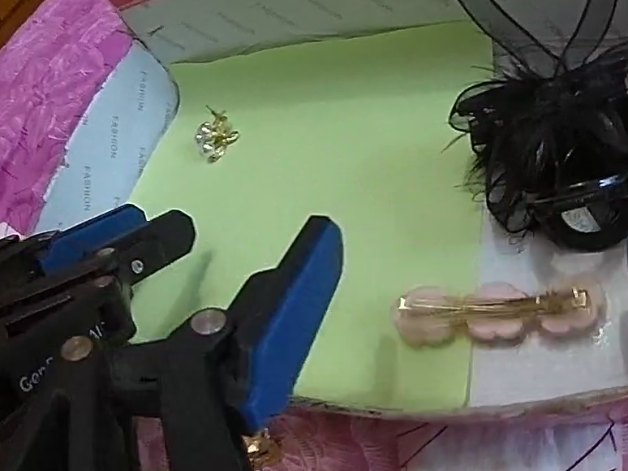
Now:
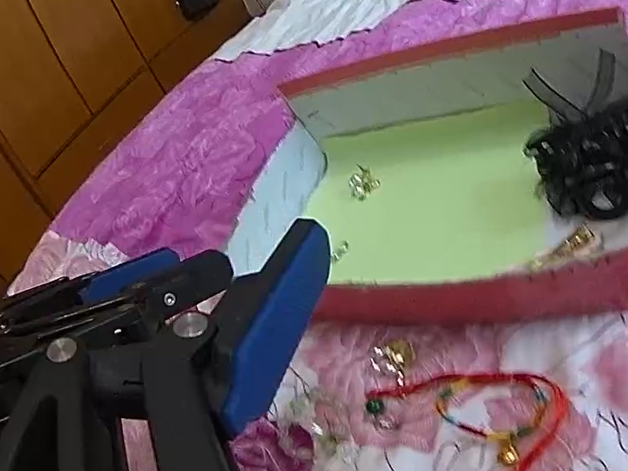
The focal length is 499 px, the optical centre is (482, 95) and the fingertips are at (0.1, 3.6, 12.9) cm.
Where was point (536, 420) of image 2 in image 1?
out of view
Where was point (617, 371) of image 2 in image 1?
out of view
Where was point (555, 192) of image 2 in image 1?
[500, 189]
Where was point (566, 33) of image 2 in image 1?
out of view
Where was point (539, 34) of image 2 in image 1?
out of view
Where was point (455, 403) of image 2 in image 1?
out of view
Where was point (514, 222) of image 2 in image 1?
[427, 231]
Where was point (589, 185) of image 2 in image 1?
[563, 191]
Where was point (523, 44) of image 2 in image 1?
out of view
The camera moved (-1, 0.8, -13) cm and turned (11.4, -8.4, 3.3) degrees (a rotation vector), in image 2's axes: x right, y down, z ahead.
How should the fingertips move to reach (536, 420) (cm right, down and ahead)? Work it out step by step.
Same point in image 1: out of view, so can't triangulate
Estimated depth ≈ 18.4 cm
Right of the camera ≈ 2.4 cm
Down from the camera ≈ 14.2 cm
From the fingertips = (right, down, depth) − fingertips = (2.4, 14.2, 18.4) − (0.1, 3.6, 12.9) = (2.3, 10.6, 5.5) cm
Between the fingers? no
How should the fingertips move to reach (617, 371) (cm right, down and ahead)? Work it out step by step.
Same point in image 1: out of view, so can't triangulate
Estimated depth ≈ 19.1 cm
Right of the camera ≈ 5.9 cm
Down from the camera ≈ 12.2 cm
From the fingertips = (right, down, depth) − fingertips = (5.9, 12.2, 19.1) − (0.1, 3.6, 12.9) = (5.8, 8.6, 6.2) cm
Between the fingers? no
